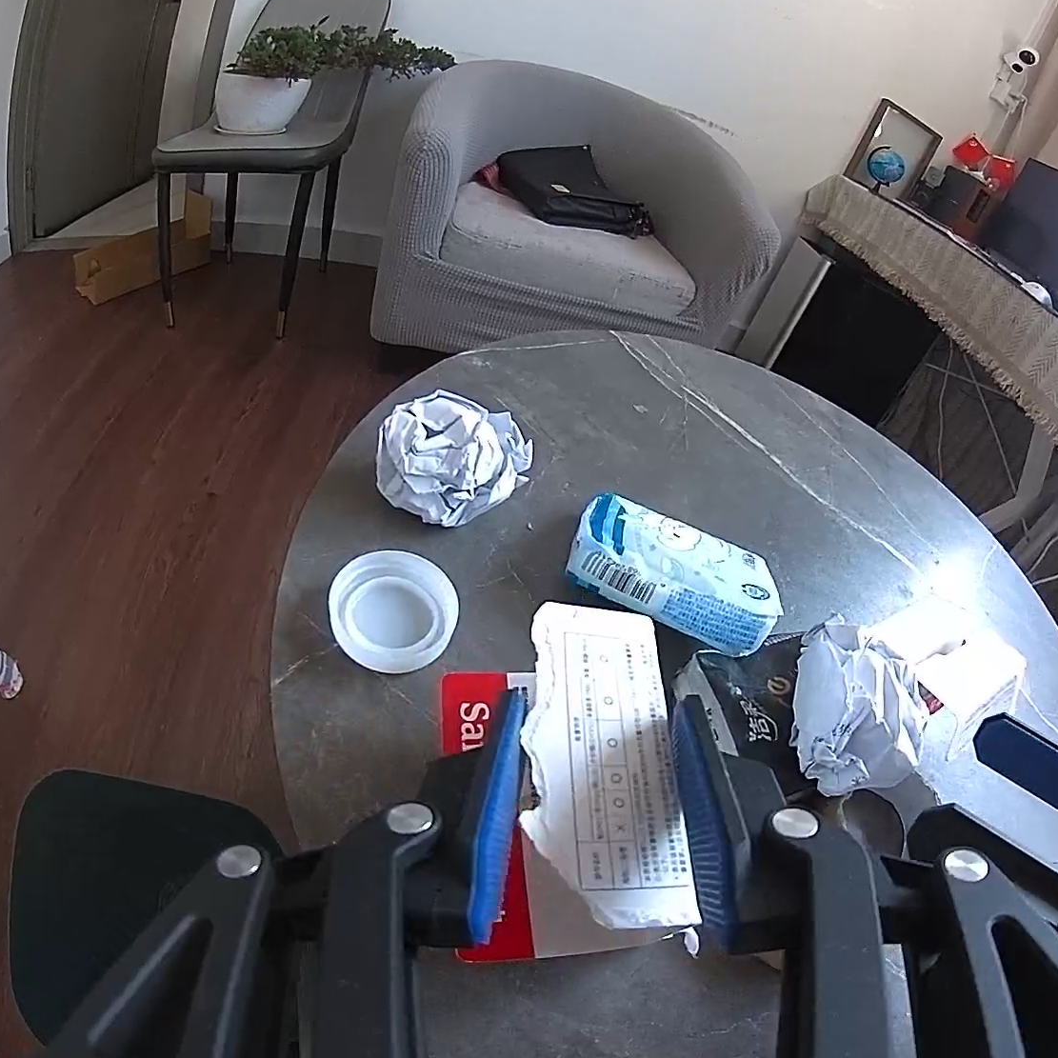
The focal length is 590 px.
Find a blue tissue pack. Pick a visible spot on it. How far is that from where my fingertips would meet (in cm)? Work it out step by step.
Where the fingertips would meet: at (597, 714), depth ~ 13.1 cm
Blue tissue pack: at (671, 577), depth ~ 19.6 cm
Forward = object depth - fingertip depth = 19.6 - 13.1 = 6.5 cm
Right of the fingertips ~ 2.5 cm
Down from the fingertips ~ -2.9 cm
Distance = sqrt(forward**2 + right**2 + down**2) = sqrt(6.5**2 + 2.5**2 + (-2.9)**2) = 7.5 cm
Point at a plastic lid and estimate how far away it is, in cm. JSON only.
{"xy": [393, 608], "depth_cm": 17.7}
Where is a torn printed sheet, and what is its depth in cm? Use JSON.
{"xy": [619, 769], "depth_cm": 11.1}
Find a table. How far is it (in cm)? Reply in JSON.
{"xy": [794, 427], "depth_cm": 37.4}
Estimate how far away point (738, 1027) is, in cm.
12.4
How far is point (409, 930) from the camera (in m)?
0.06
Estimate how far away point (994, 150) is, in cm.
116.6
